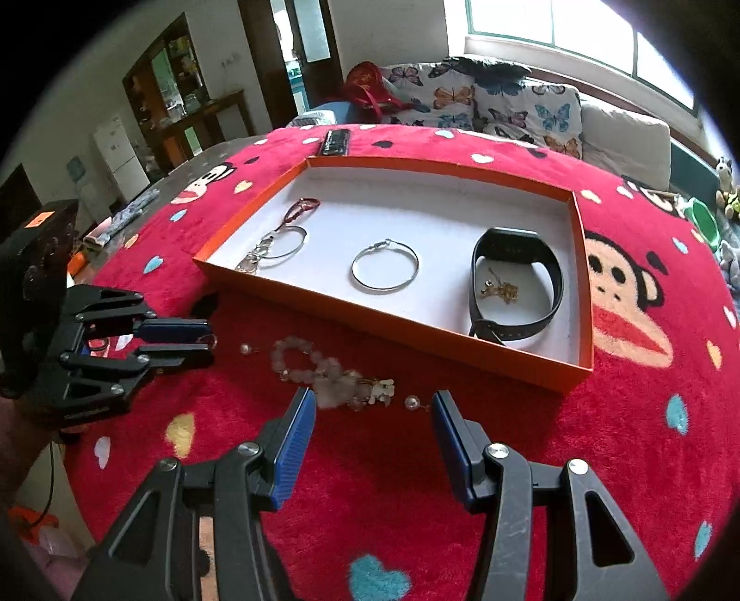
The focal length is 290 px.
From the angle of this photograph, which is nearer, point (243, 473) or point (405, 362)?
point (243, 473)

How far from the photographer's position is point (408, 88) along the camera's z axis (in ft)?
3.898

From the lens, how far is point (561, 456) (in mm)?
111

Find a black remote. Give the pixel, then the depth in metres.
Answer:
(334, 141), 0.360 metres

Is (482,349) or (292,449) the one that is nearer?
(292,449)

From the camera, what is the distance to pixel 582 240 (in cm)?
15.8

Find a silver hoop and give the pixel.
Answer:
[385, 269]

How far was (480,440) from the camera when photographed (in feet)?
0.273

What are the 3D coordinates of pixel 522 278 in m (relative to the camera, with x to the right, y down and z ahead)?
(0.106, -0.029, 0.179)

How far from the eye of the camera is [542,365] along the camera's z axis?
4.58 inches

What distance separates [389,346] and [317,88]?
114.01 inches

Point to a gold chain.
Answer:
[500,288]

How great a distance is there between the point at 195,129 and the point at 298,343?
3681 mm

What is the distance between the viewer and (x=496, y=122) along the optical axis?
111.6cm

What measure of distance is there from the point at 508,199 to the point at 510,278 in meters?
0.103

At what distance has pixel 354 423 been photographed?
0.142m

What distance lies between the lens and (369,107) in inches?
47.19

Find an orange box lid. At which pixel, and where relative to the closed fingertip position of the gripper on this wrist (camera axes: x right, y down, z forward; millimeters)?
(584, 259), offset (141, -77, 19)

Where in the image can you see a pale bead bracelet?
[324, 370]

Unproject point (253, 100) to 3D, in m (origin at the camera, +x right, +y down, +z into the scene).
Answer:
(-1.088, -2.025, 1.867)

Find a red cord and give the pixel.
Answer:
(303, 208)

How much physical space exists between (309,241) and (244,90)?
110.29 inches
